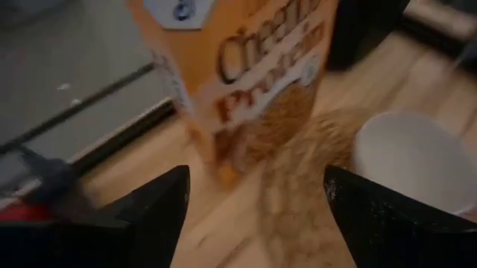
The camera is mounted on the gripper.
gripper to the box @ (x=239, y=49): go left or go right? left
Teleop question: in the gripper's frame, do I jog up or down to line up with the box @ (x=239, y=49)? up
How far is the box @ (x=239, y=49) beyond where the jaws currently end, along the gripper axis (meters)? 0.108 m
